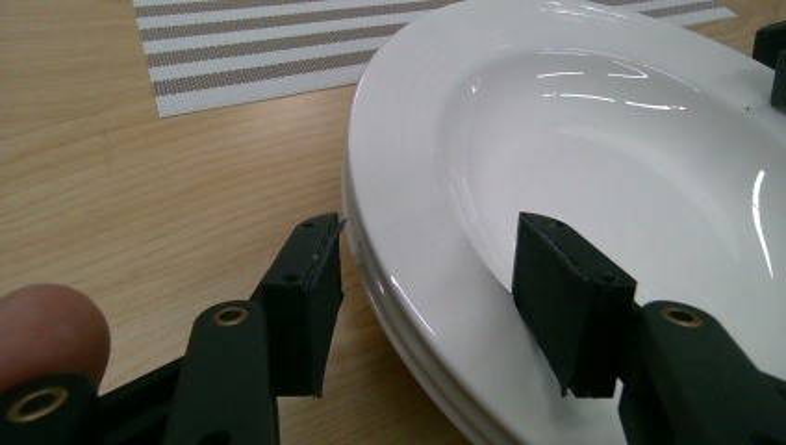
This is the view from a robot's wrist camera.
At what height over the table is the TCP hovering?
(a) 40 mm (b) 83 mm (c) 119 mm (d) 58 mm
a
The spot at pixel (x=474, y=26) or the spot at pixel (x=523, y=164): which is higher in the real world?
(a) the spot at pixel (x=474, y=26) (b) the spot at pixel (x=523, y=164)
a
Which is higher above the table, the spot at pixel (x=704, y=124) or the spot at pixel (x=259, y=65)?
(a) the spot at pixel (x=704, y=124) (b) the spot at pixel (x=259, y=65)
a
